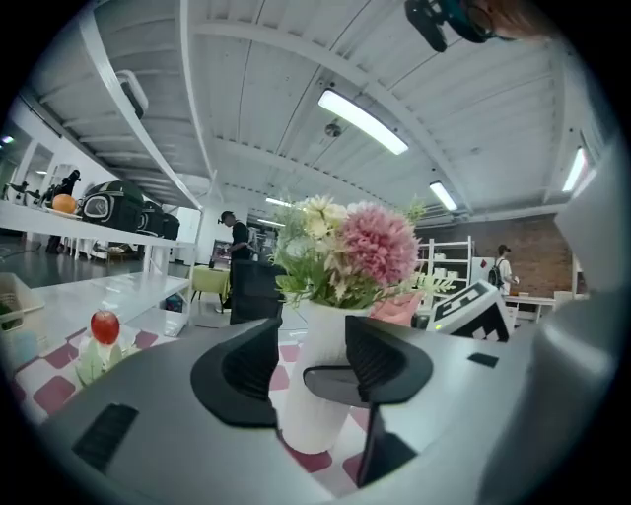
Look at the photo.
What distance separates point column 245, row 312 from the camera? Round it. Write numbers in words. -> one hundred seventeen centimetres
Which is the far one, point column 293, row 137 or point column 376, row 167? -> point column 376, row 167
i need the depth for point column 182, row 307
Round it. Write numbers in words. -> one hundred fifty centimetres
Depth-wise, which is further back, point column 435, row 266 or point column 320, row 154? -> point column 435, row 266
